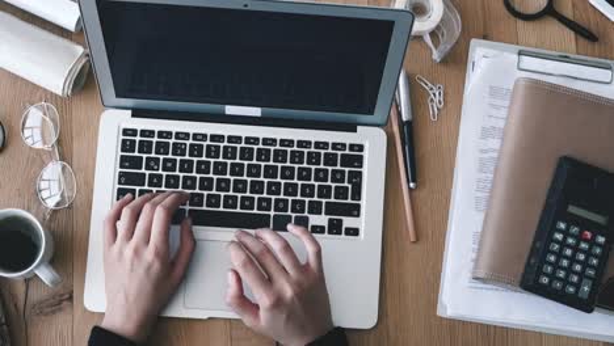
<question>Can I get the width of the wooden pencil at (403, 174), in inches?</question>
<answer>0.3 inches</answer>
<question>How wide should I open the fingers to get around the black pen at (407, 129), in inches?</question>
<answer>0.4 inches</answer>
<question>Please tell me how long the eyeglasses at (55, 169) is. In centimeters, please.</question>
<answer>12.4 centimeters</answer>
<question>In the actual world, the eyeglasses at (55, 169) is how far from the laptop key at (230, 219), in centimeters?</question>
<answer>21.1 centimeters</answer>
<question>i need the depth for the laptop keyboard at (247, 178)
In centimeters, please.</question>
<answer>113.3 centimeters</answer>
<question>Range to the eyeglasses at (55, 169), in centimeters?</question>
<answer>114.3 centimeters</answer>
